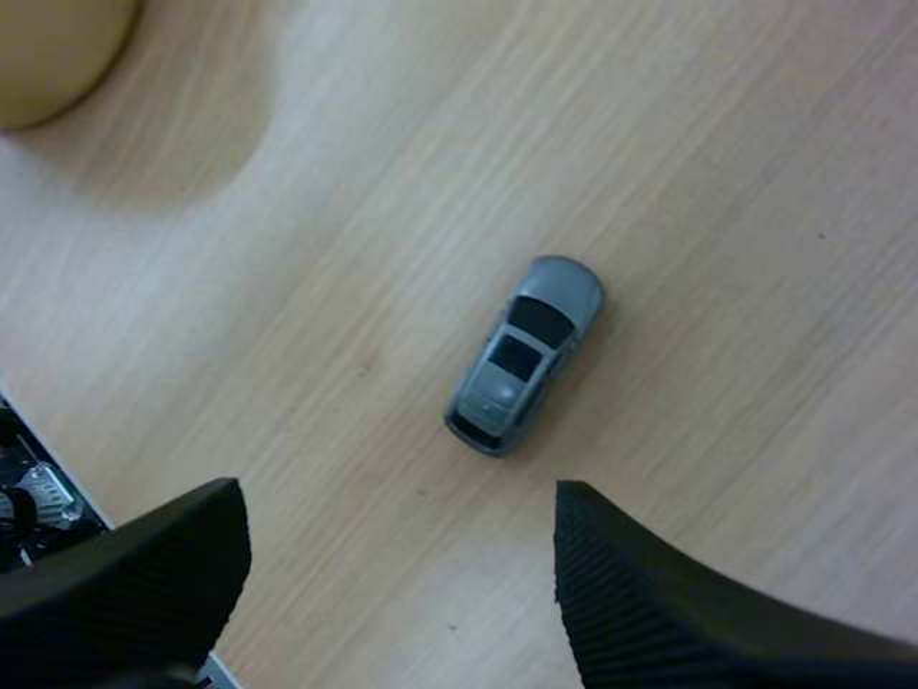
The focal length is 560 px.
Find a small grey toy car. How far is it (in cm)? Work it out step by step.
Pixel: (527, 353)
Opposite edges: (471, 446), (579, 263)
Apparent span = sqrt((579 - 471)^2 + (446 - 263)^2) = 212 px
Actual span ≈ 6.7 cm
Depth = focal length * actual span / apparent span = 560 * 6.7 / 212 = 17.7 cm
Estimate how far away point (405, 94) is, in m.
0.211
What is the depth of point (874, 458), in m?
0.160
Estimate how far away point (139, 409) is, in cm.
22.7
